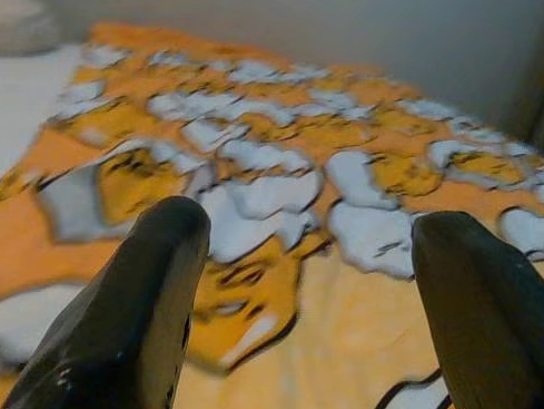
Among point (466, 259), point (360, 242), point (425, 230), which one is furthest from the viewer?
point (360, 242)

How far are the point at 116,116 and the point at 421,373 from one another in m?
0.53

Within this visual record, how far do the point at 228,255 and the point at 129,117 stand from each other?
360 mm

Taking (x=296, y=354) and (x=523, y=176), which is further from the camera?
(x=523, y=176)

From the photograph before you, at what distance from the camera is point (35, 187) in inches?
17.17

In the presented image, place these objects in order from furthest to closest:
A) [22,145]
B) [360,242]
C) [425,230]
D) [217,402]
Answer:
1. [22,145]
2. [360,242]
3. [217,402]
4. [425,230]

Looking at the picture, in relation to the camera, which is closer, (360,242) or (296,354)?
(296,354)

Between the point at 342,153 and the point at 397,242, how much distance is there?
0.718 ft

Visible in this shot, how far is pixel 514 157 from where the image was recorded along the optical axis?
73.6cm

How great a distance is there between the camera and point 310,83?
99.0 cm

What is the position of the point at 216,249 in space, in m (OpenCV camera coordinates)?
(-0.048, 0.038, 0.393)

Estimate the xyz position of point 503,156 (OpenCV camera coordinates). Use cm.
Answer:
(37.6, -7.8, 73.3)

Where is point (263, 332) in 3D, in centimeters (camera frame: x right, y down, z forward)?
(-0.6, 8.7, 31.5)

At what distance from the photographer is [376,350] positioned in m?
0.32

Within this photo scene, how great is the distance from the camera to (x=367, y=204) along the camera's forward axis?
0.51m

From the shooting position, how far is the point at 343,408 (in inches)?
10.74

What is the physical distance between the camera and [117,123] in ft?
2.07

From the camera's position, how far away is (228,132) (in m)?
0.66

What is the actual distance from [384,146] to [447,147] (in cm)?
12.2

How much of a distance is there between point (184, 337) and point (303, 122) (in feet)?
2.23

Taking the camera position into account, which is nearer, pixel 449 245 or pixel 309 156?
pixel 449 245

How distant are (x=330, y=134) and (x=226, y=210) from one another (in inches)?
12.36

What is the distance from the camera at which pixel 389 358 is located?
31.3 cm
